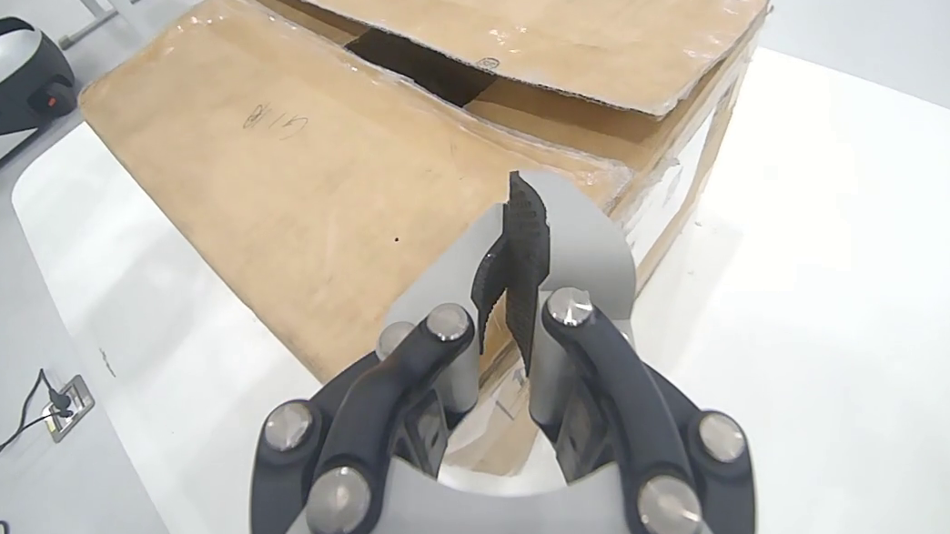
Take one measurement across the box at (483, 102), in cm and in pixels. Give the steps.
Actual size: about 28.3 cm
Edges: (155, 202), (763, 18)
Apparent size = sqrt((763 - 155)^2 + (202 - 18)^2) = 635 px
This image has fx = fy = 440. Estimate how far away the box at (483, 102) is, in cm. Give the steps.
Depth = focal length * actual size / apparent size = 440 * 28.3 / 635 = 19.6 cm
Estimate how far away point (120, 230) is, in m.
0.413
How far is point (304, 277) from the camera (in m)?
0.158
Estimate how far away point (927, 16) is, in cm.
123.2
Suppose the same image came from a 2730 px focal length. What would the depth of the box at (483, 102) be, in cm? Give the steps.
Depth = focal length * actual size / apparent size = 2730 * 28.3 / 635 = 121.7 cm
